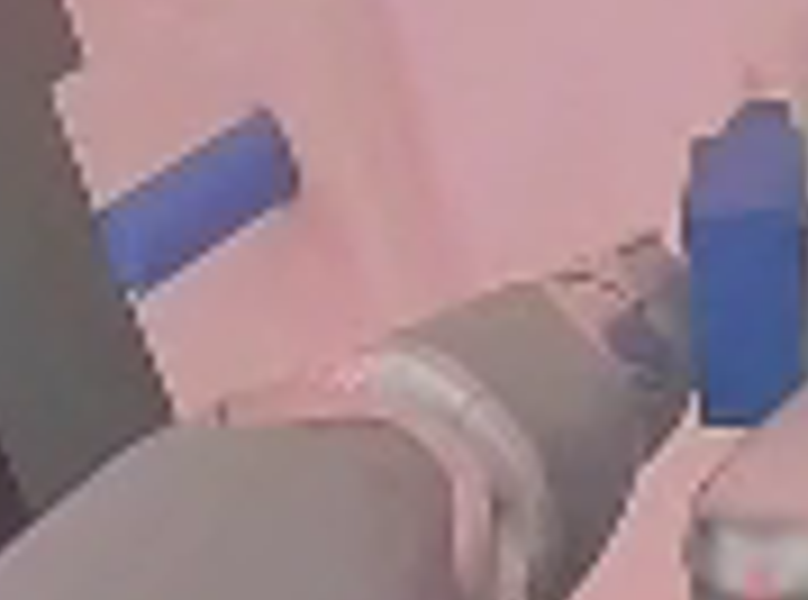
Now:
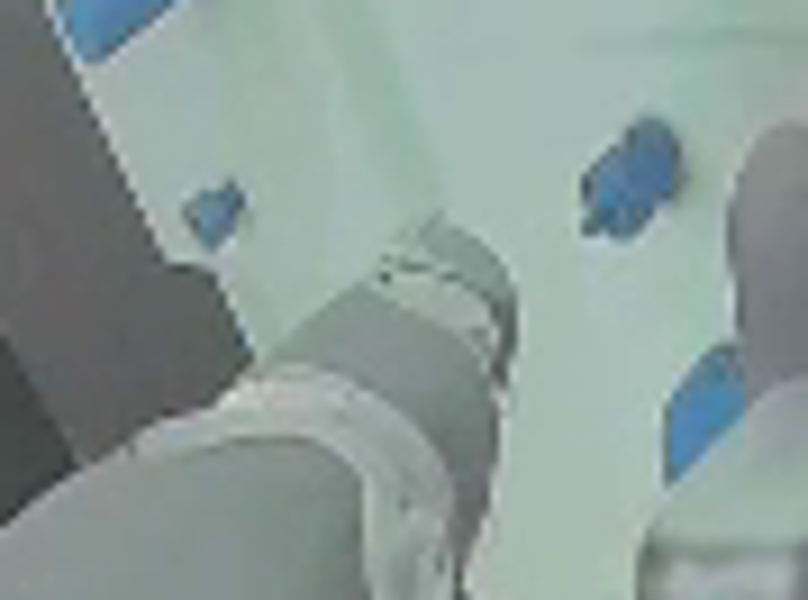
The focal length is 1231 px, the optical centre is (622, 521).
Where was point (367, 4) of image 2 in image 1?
[452, 263]
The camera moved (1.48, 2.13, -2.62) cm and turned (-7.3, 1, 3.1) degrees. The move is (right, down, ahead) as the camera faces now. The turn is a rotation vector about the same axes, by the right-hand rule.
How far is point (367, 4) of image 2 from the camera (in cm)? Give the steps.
Same point in image 1: (452, 263)
Lens distortion: too large to triangulate
Depth by eye ≈ 24.5 cm
